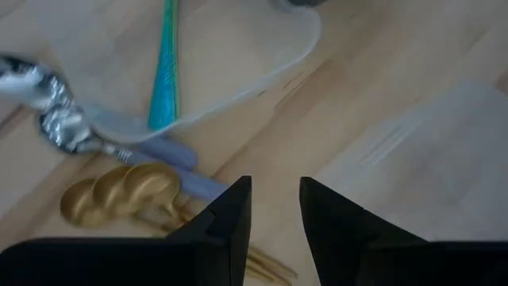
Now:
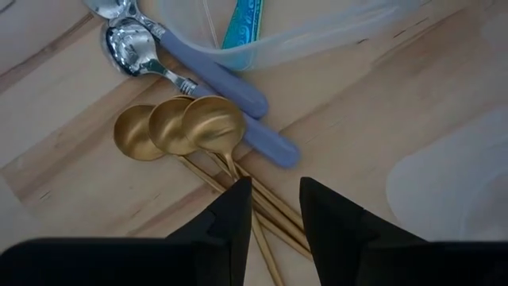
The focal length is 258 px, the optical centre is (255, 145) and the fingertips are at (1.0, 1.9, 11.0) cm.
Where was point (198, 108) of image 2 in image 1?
[135, 173]
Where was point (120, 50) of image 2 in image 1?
[55, 133]
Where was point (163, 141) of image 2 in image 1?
[109, 206]
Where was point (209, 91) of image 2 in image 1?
[143, 154]
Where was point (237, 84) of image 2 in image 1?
[167, 145]
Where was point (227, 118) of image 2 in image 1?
[163, 176]
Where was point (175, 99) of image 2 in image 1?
[114, 170]
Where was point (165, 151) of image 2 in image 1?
[112, 214]
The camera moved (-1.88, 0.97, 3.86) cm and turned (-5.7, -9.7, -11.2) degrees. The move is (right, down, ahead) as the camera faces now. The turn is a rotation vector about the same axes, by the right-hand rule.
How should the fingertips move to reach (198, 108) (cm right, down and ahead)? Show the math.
Same point in image 1: (135, 173)
Lens distortion: small
Without the rotation = (135, 173) rotated by (5.7, 9.7, 11.2) degrees = (184, 128)
Parallax in y = 128 - 108 = 20 px
Pixels from centre = 128 - 145 = -17 px
Depth = (focal length · move down - pixels from centre · move ahead) / parallax = (258 · 0.97 - (-17) · 3.86) / 20 = (250.26 - (-65.62)) / 20 = 315.88 / 20 = 15.8 cm
Right of the camera = (x - centre x) · depth / focal length = (198 - 255) · 15.8 / 258 = -3.5 cm
Down from the camera = (y - centre y) · depth / focal length = (108 - 145) · 15.8 / 258 = -2.3 cm
From the fingertips = (right, down, depth) - fingertips = (-3.5, -2.3, 15.8) - (1.0, 1.9, 11.0) = (-4.5, -4.2, 4.8) cm
Between the fingers? no
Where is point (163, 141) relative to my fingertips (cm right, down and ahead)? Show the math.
Same point in image 1: (109, 206)
Lens distortion: small, but the point shifts too little to triangulate reliably
Depth ≈ 16.2 cm
Right of the camera = (x - centre x) · depth / focal length = (163 - 255) · 16.2 / 258 = -5.8 cm
Down from the camera = (y - centre y) · depth / focal length = (141 - 145) · 16.2 / 258 = -0.3 cm
From the fingertips = (right, down, depth) - fingertips = (-5.8, -0.3, 16.2) - (1.0, 1.9, 11.0) = (-6.8, -2.2, 5.2) cm
Between the fingers? no
